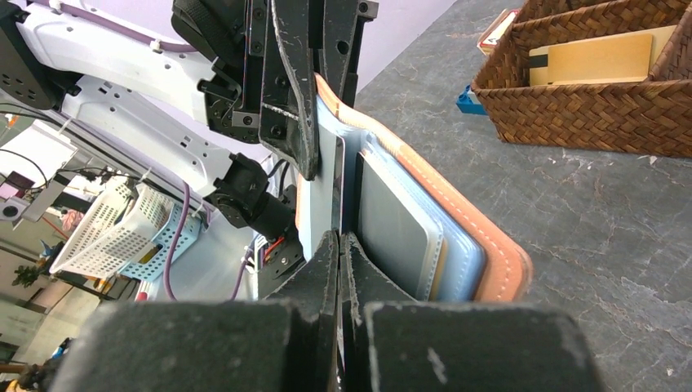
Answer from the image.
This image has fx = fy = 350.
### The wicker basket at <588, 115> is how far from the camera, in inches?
11.1 inches or so.

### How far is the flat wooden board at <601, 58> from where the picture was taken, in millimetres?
Around 321 millimetres.

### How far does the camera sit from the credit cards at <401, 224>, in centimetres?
About 10.9 centimetres.

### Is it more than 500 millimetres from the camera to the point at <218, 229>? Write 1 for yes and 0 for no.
1

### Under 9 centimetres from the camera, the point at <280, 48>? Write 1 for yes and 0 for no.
0

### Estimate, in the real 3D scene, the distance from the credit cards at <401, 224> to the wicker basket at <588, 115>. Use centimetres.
I'd say 26.2 centimetres.

